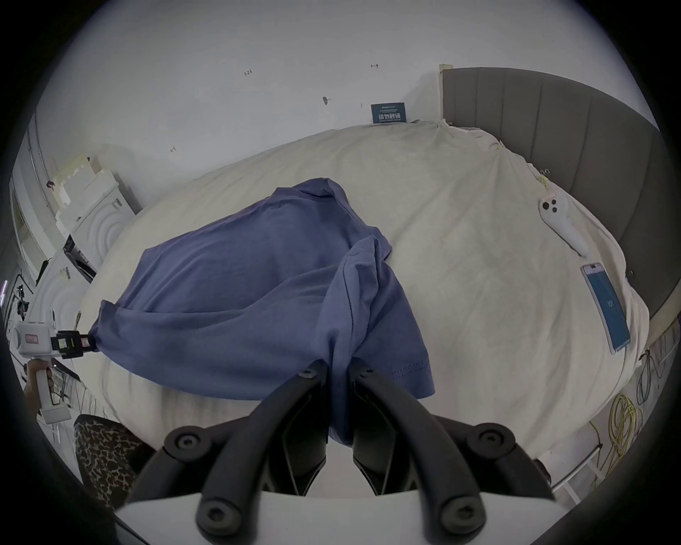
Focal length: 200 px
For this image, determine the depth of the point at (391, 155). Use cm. around 45.0 cm
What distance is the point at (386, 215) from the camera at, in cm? around 29.9 cm
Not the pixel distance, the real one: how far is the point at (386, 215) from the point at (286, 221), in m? around 0.156 m
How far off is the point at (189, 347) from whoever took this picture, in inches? around 7.3 in
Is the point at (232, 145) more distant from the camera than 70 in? no
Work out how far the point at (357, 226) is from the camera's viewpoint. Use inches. around 10.3 in
